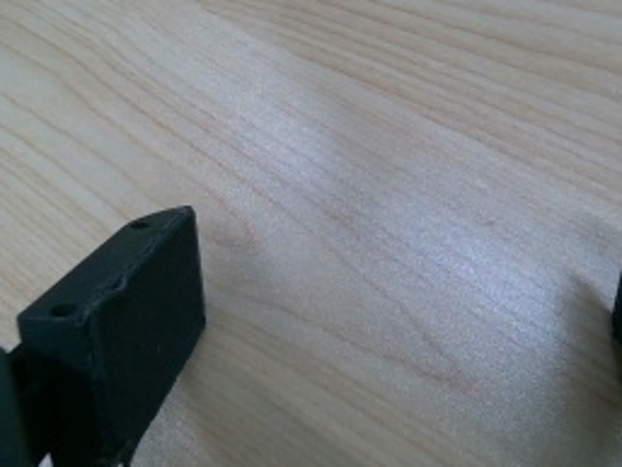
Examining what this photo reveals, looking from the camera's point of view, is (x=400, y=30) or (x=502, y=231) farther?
(x=400, y=30)

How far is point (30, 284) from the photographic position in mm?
112

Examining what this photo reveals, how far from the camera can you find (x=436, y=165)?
116 mm

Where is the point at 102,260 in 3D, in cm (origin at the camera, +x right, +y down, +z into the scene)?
(-2.9, 0.4, 7.6)

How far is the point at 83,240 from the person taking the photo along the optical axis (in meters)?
0.115

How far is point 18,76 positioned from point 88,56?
0.68 inches

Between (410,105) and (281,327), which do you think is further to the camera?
(410,105)

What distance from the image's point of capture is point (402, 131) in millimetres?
120

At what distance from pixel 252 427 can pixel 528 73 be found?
0.337ft

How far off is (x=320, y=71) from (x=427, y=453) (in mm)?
90

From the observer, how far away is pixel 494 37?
0.430ft

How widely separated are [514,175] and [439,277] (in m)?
0.030

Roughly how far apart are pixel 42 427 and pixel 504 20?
0.437 feet

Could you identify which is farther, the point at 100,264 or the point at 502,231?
the point at 502,231

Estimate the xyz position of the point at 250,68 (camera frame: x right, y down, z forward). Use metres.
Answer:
(-0.015, -0.041, 0.132)

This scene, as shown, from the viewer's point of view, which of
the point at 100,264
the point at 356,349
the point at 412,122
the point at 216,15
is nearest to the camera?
the point at 100,264

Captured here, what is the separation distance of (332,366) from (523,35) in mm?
98

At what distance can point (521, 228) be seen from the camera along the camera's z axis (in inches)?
4.23

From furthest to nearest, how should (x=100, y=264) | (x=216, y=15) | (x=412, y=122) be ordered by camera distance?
(x=216, y=15), (x=412, y=122), (x=100, y=264)

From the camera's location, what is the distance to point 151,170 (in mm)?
121

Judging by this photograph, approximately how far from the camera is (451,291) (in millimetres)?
103

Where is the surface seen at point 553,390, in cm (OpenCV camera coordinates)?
(4.5, 2.9, 9.3)

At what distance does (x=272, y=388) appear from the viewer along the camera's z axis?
3.86 inches
